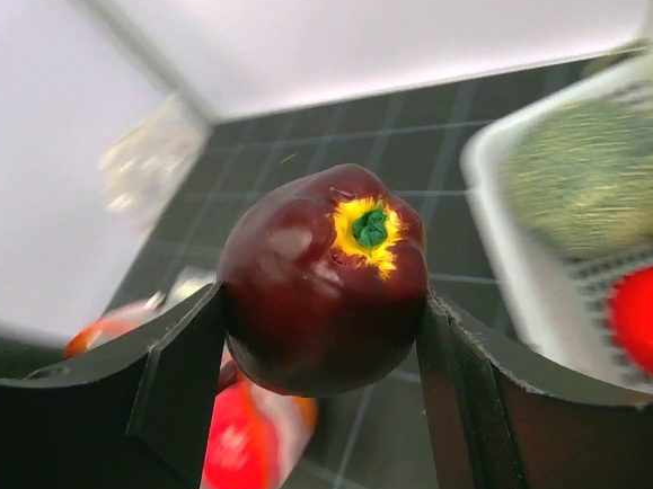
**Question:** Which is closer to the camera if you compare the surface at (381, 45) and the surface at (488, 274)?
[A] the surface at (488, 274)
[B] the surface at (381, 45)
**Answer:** A

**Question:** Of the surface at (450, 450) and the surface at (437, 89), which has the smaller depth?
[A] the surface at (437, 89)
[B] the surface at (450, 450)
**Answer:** B

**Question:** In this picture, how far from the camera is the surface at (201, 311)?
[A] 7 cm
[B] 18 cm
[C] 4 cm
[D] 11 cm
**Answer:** D

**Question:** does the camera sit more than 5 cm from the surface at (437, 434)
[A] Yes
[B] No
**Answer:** A

